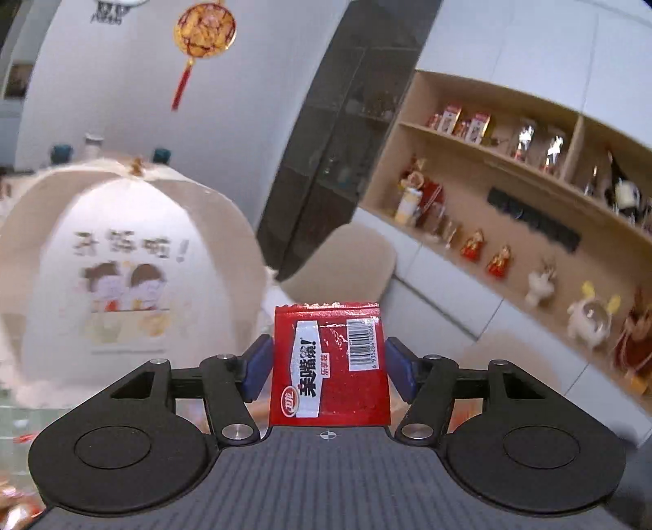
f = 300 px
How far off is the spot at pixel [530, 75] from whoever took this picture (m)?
0.824 meters.
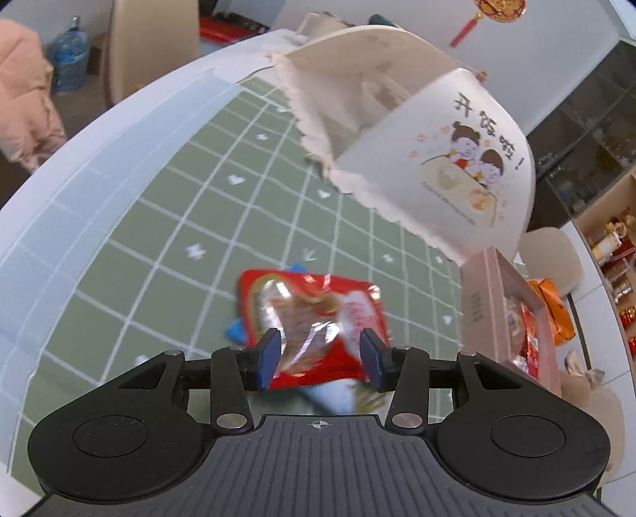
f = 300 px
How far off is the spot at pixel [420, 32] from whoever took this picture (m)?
1.322 meters.
